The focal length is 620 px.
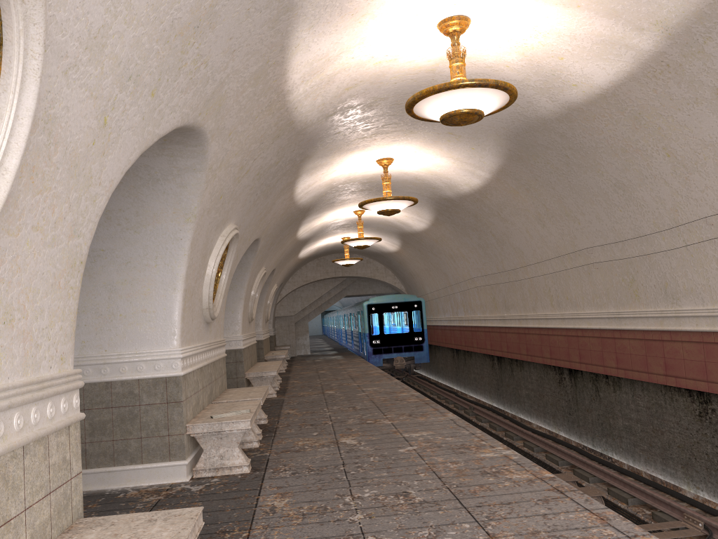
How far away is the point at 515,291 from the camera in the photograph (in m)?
12.7

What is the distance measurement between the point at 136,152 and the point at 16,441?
1.76 m

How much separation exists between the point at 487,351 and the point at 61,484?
13.1m

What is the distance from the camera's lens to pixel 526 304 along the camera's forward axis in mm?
12216

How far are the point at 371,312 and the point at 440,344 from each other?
264 cm

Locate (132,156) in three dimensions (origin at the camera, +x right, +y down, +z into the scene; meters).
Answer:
(-1.29, -0.64, 3.54)

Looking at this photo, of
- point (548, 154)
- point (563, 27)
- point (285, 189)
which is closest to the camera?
point (563, 27)

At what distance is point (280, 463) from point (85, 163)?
13.5 ft

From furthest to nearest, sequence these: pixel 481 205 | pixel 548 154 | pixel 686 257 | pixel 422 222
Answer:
pixel 422 222 > pixel 481 205 > pixel 548 154 > pixel 686 257

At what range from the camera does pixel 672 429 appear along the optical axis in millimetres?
7791

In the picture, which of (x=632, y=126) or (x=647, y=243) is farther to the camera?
(x=647, y=243)

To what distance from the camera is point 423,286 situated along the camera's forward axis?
21.4 meters

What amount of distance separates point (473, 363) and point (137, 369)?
1229 centimetres

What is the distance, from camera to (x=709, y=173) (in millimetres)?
6116

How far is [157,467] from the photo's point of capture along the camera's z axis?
5738mm

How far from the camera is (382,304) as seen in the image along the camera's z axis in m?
21.3

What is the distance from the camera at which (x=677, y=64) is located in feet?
17.8

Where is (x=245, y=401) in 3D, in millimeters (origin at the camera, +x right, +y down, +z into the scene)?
(-1334, 1558, 7327)

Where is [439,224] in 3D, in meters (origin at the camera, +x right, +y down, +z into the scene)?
(1.88, -1.06, 14.53)

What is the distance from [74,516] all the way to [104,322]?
3049mm

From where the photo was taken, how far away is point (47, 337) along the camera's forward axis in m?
2.82

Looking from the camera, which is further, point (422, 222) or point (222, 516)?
point (422, 222)

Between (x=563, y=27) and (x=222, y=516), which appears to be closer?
(x=222, y=516)
